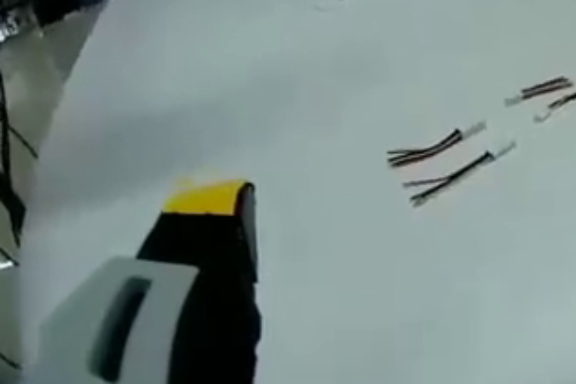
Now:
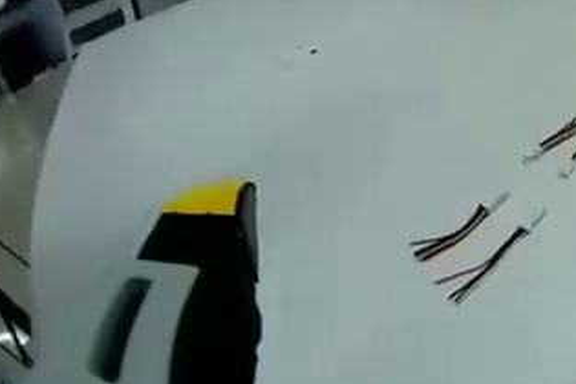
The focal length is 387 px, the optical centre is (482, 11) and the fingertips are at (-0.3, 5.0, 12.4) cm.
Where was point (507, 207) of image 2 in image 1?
[481, 136]
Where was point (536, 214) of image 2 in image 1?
[504, 145]
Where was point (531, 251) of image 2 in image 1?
[495, 174]
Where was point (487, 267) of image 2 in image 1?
[450, 180]
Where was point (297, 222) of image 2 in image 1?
[293, 131]
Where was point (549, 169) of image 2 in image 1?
[527, 112]
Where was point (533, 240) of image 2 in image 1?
[498, 165]
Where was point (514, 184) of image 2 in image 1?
[490, 119]
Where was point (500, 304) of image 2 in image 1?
[454, 211]
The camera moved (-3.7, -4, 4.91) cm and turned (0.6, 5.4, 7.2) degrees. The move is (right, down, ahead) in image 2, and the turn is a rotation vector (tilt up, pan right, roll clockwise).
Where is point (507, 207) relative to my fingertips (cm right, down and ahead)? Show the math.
Same point in image 1: (481, 136)
Lens distortion: too large to triangulate
Depth by eye ≈ 27.9 cm
Right of the camera ≈ 2.0 cm
Down from the camera ≈ 15.5 cm
From the fingertips = (right, down, depth) − fingertips = (2.0, 15.5, 27.9) − (-0.3, 5.0, 12.4) = (2.3, 10.5, 15.5) cm
Between the fingers? no
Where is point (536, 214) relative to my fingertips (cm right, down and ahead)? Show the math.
Same point in image 1: (504, 145)
Lens distortion: too large to triangulate
Depth by eye ≈ 26.9 cm
Right of the camera ≈ 4.2 cm
Down from the camera ≈ 15.7 cm
From the fingertips = (right, down, depth) − fingertips = (4.2, 15.7, 26.9) − (-0.3, 5.0, 12.4) = (4.5, 10.7, 14.5) cm
Between the fingers? no
